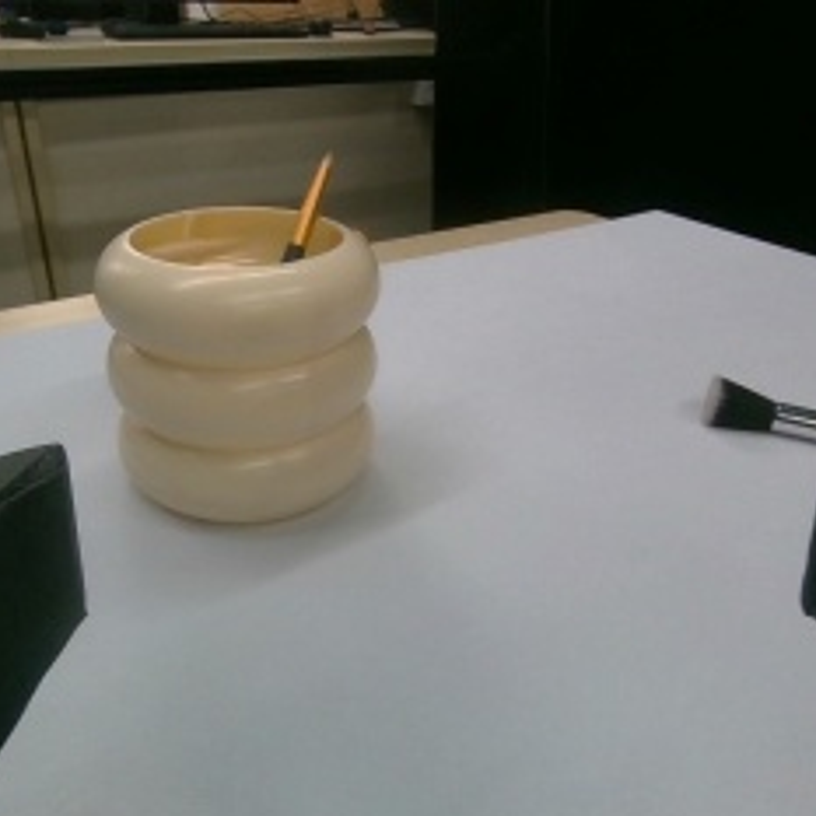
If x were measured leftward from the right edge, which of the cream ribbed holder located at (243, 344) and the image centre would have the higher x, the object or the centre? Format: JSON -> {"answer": "the object"}
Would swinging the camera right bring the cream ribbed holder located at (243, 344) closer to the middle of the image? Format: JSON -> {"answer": "no"}
